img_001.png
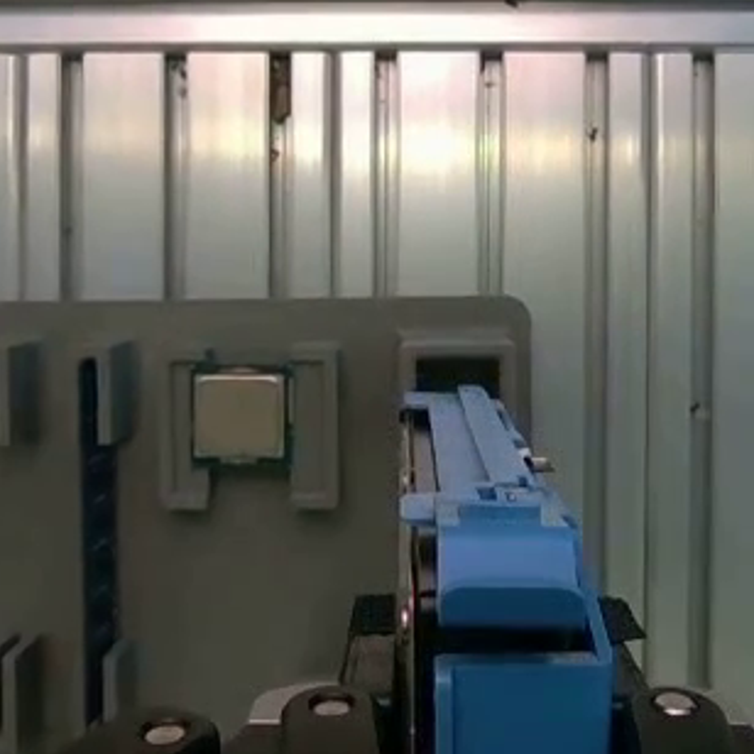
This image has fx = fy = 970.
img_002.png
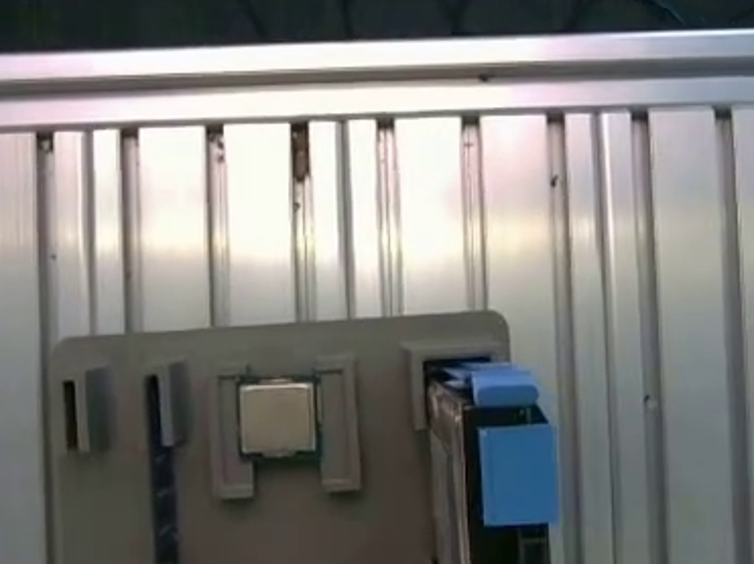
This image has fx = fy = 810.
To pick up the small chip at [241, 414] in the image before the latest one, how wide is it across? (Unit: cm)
3.4 centimetres

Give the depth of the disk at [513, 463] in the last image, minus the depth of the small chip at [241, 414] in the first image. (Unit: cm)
-13.5 centimetres

